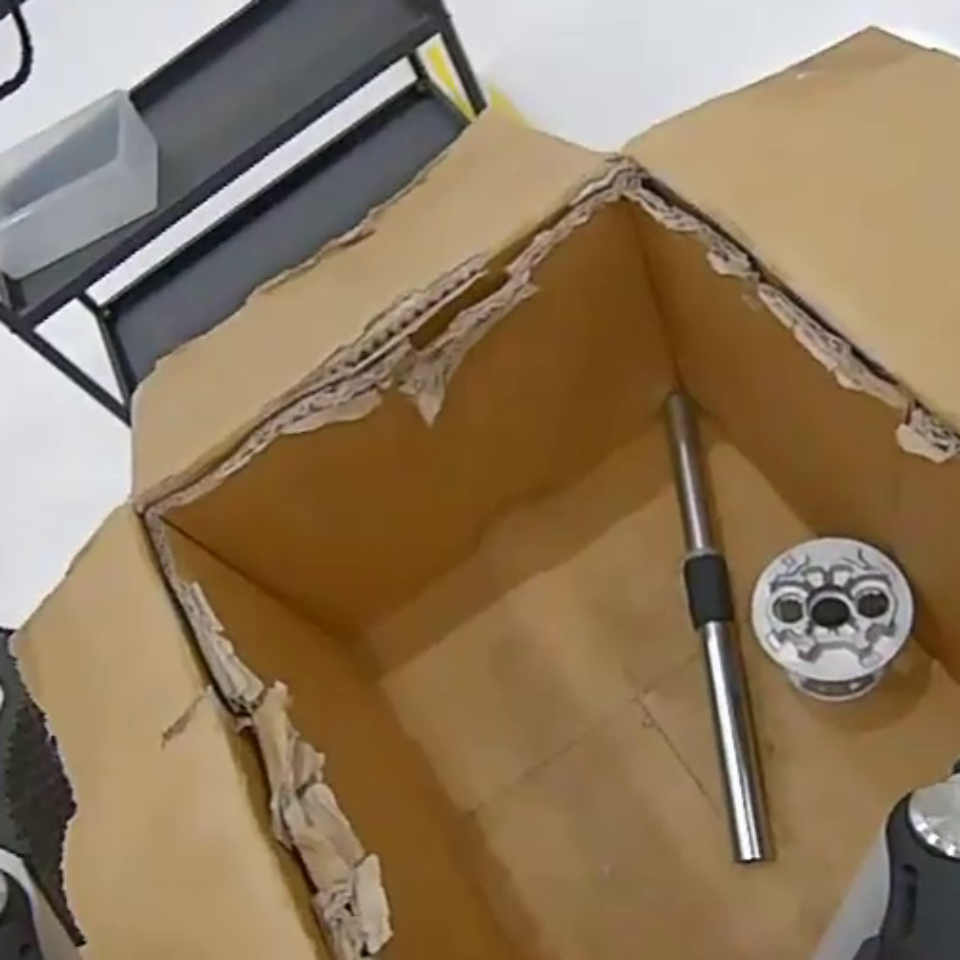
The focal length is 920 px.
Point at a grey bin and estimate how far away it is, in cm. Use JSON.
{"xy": [65, 177], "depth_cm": 133.3}
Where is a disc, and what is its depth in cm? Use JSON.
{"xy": [829, 614], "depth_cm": 36.4}
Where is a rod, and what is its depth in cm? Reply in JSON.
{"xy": [723, 645], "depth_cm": 40.5}
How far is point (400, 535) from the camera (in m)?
0.44
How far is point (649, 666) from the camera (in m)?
0.43
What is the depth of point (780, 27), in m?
1.50
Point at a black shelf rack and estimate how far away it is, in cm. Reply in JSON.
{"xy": [278, 33], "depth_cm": 137.9}
